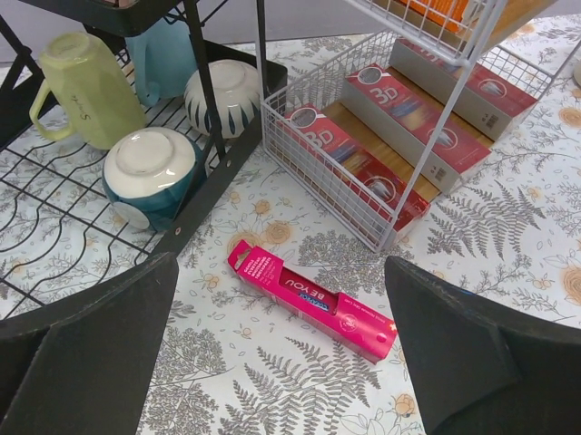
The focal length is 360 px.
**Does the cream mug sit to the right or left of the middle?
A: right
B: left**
B

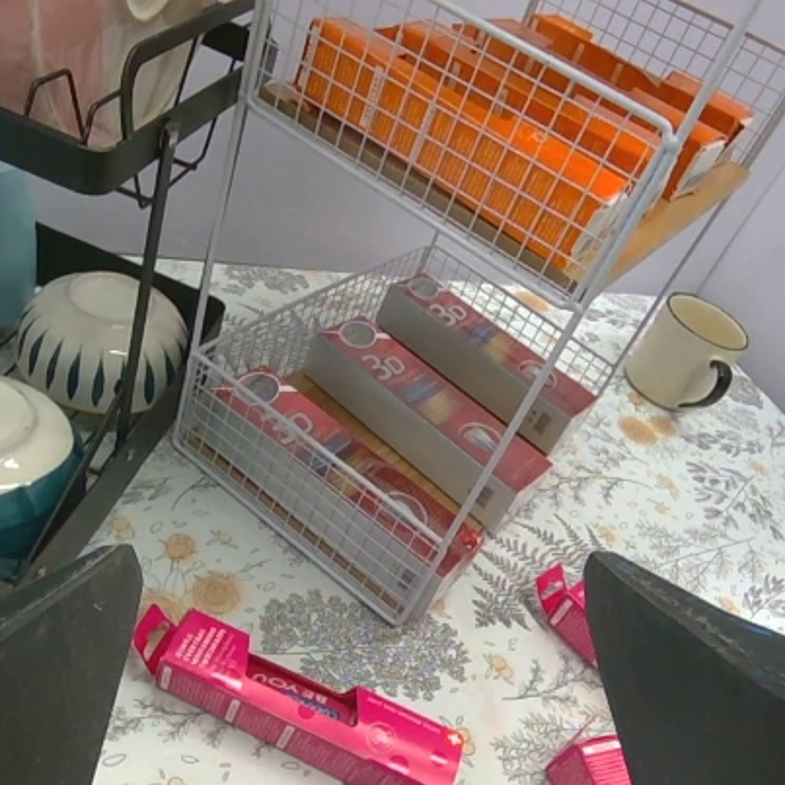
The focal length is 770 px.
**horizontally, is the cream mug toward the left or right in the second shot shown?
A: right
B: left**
A

